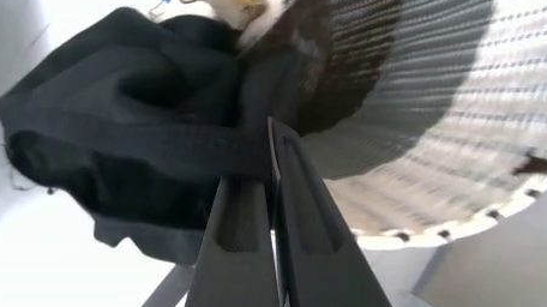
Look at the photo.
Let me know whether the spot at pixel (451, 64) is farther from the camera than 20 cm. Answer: Yes.
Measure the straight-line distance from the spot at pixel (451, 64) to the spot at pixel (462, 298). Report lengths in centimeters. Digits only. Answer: 68.8
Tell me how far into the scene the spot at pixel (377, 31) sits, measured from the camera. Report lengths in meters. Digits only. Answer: 0.647
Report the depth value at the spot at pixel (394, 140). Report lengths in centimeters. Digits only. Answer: 47.6
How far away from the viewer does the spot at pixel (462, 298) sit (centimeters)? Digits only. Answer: 97.5
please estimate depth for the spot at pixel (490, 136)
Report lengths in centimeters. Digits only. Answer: 39.7
